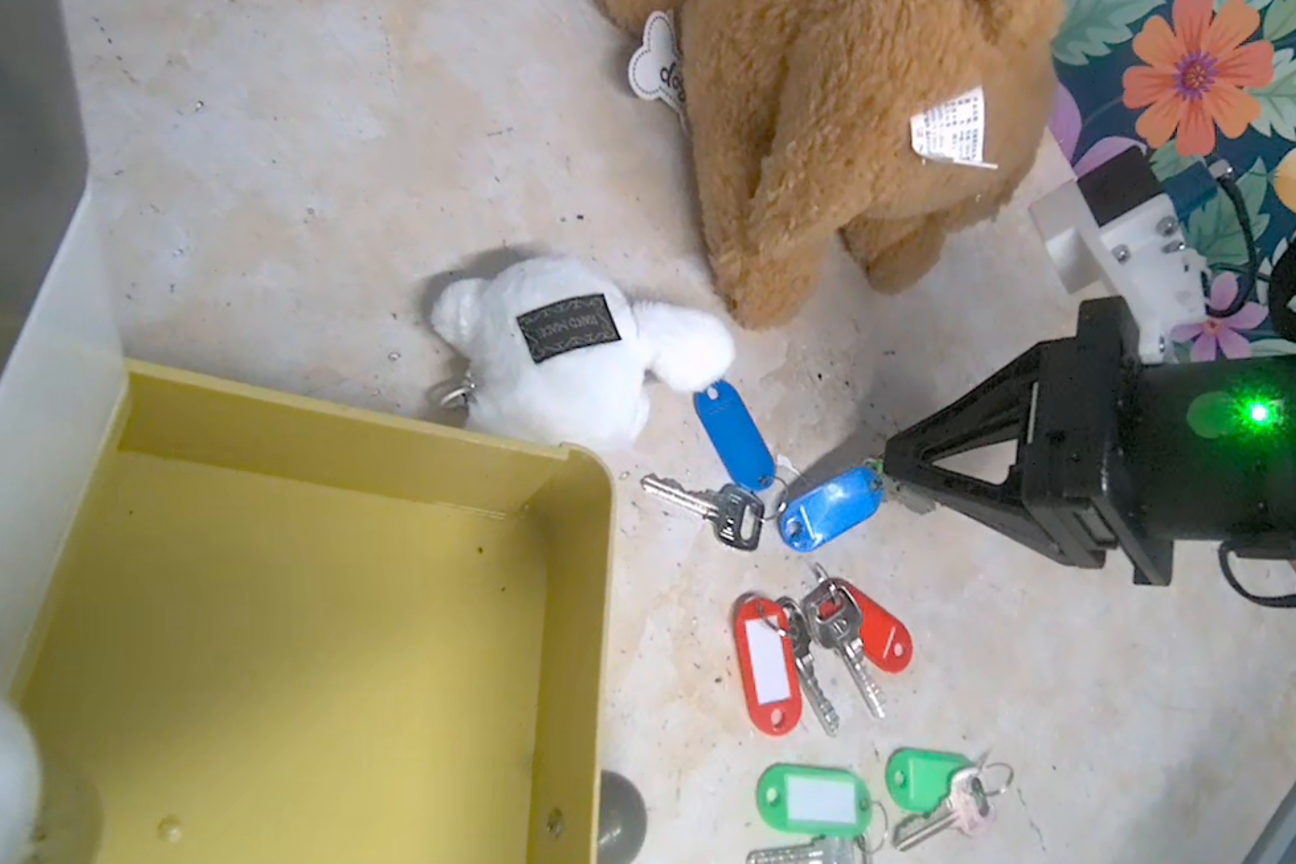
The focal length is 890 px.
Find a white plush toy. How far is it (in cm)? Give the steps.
Pixel: (557, 344)
Edges: (434, 326), (713, 382)
Size in the image = sqrt((713 - 434)^2 + (382 - 326)^2) = 285 px
Physical size ≈ 10.2 cm
Distance from the camera = focal length * physical size / size in the image = 890 * 10.2 / 285 = 31.9 cm
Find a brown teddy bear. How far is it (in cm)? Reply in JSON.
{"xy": [848, 13], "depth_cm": 30.7}
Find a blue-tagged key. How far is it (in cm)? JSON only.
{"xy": [725, 416], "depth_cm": 36.8}
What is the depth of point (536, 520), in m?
0.301
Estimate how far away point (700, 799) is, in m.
0.314
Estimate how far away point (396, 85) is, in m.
0.344
